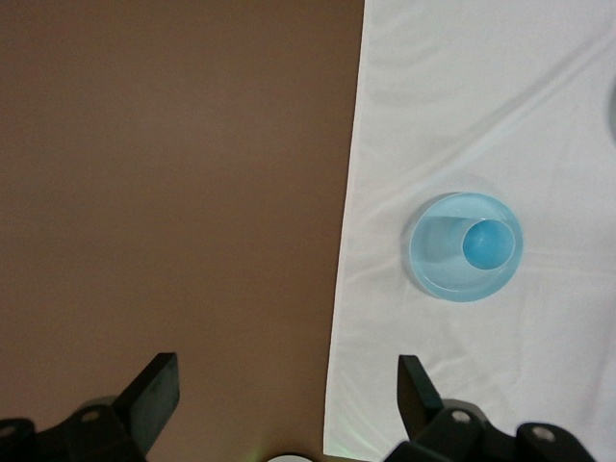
Range to the table at pixel x=173, y=192? Tell me briefly.
=> 62.3 cm from the camera.
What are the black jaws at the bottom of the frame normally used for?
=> gripping and picking up objects
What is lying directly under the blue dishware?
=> a white cloth
Roughly how far is pixel x=300, y=438 from the table at pixel x=173, y=192 in the actual scene? Tell me briefly.
=> It comes to 50.9 cm.
Estimate the real-world distance between pixel x=101, y=374 and pixel x=434, y=48. Tell me briefly.
=> Looks like 80.7 cm.
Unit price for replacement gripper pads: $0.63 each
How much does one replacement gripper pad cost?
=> One replacement gripper pad costs $0.63.
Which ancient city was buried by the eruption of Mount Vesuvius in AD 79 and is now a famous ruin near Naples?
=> Pompeii was buried by that eruption.
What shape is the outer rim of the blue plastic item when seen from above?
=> Its outer rim is round.
